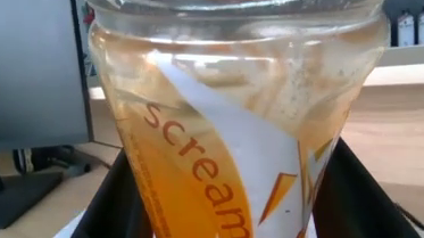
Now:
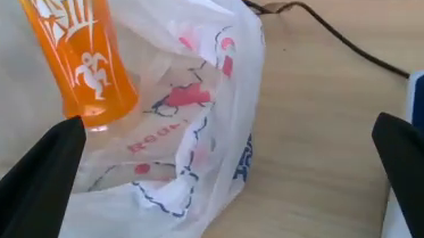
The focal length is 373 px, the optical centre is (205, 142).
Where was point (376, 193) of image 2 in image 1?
out of view
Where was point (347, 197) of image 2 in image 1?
out of view
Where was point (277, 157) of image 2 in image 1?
out of view
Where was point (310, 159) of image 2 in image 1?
out of view
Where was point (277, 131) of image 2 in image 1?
out of view
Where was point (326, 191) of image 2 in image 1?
out of view
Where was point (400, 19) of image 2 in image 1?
out of view
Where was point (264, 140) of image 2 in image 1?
out of view
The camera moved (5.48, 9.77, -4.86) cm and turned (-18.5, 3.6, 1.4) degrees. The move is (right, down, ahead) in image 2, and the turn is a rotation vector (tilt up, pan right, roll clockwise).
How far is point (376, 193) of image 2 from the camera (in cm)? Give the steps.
In image 1: out of view, so can't triangulate
Estimated depth ≈ 23.7 cm
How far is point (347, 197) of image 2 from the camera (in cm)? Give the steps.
In image 1: out of view, so can't triangulate
Estimated depth ≈ 23.8 cm
